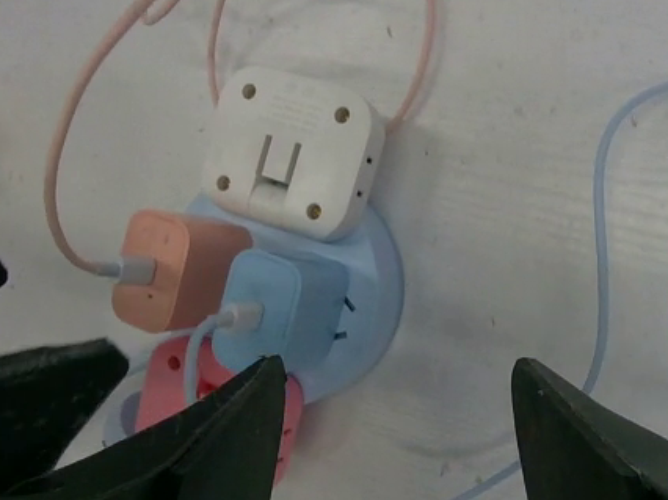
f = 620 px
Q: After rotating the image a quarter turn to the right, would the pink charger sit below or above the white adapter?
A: above
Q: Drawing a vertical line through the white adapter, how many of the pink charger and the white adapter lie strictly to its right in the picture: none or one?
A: none
